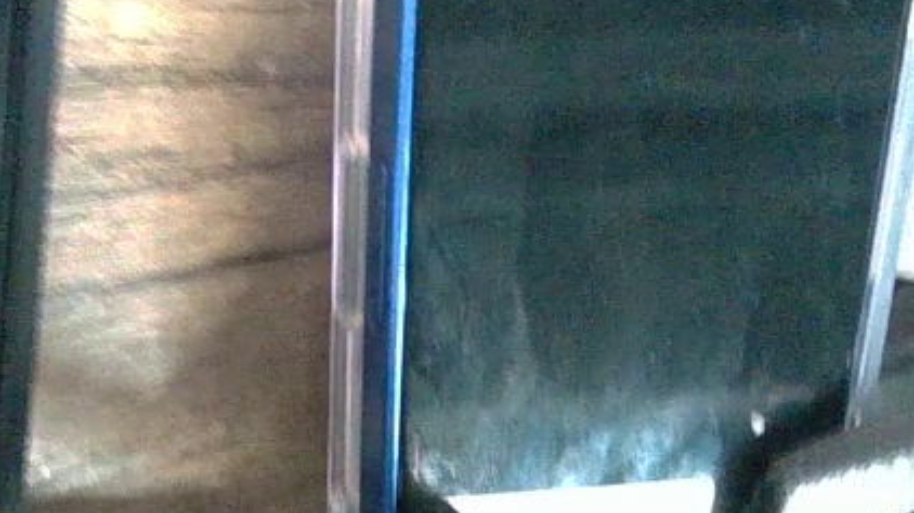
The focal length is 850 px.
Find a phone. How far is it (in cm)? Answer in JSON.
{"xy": [631, 55], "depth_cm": 9.2}
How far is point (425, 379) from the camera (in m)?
0.092
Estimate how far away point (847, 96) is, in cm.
10.4
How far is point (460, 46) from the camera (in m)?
0.085
